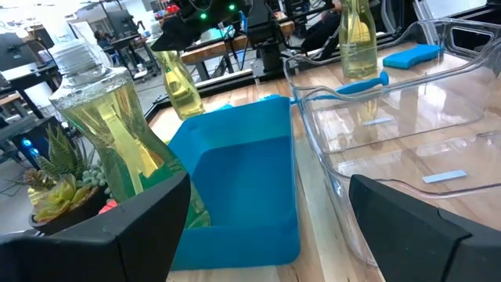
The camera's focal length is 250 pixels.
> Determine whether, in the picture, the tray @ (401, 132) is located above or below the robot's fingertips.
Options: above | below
above
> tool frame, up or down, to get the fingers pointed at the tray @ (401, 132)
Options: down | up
down
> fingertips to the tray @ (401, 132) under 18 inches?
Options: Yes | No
Yes
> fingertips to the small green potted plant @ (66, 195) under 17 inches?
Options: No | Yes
Yes
